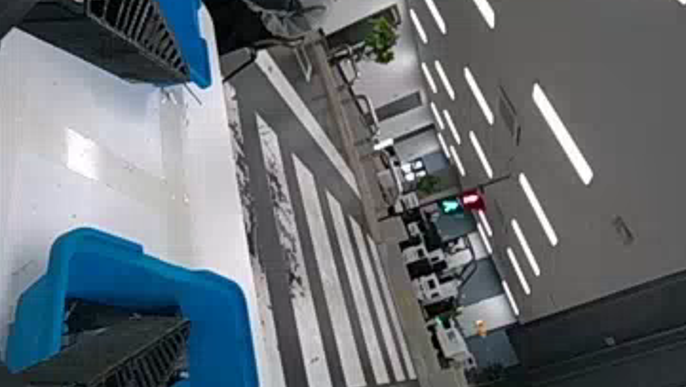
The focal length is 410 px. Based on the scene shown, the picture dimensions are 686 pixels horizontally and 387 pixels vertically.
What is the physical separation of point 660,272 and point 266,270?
134.10 inches

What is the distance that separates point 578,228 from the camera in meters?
5.106

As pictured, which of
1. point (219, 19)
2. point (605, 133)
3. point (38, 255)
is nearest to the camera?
point (38, 255)

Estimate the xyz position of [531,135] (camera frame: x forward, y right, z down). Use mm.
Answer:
(5499, 2503, -773)

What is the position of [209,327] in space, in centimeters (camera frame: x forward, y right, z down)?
(45.7, -14.8, 15.0)

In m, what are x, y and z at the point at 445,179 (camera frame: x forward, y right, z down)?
(8.216, 2.033, -0.283)

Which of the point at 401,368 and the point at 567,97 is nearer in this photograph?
the point at 567,97

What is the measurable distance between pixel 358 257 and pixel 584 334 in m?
3.856

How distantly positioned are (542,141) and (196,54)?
17.423 ft

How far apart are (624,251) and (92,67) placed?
15.940 feet

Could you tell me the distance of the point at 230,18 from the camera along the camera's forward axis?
211.5cm

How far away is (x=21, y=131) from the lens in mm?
371

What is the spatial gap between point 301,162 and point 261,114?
80.2 cm

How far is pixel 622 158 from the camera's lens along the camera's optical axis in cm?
352.3

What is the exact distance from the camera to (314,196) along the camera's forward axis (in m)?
4.329

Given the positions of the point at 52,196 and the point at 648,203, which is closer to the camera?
the point at 52,196

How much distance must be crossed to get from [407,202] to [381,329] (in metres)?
3.742

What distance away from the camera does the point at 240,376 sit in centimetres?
43.2

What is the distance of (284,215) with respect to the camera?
10.665 feet

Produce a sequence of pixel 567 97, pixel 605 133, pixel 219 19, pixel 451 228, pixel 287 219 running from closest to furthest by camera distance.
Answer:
pixel 219 19 → pixel 287 219 → pixel 605 133 → pixel 567 97 → pixel 451 228

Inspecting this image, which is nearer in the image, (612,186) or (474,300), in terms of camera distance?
(612,186)

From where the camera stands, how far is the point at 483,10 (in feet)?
17.897

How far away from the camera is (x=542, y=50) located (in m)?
4.236
